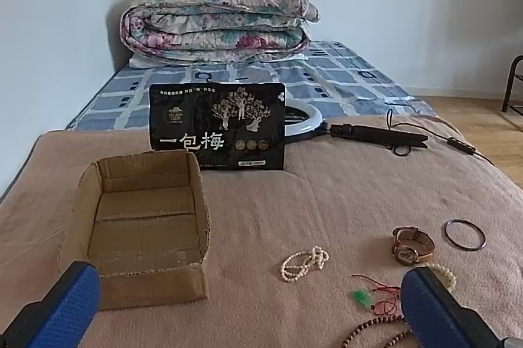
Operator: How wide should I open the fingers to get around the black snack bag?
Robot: 14.6 centimetres
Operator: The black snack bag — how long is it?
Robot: 23.2 centimetres
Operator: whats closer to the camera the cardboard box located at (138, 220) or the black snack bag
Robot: The cardboard box
